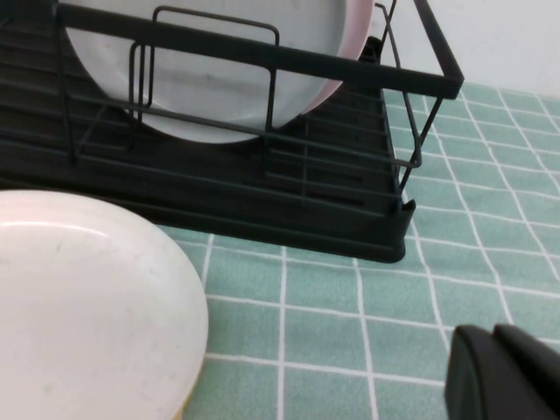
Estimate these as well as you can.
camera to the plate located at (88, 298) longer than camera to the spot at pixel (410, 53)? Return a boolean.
false

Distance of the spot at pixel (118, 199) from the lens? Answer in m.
0.318 m

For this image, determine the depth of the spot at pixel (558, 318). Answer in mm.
317 mm

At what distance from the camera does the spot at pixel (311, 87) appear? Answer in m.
0.330 m

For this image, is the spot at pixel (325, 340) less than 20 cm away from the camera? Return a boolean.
false

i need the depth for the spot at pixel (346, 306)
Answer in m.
0.294 m

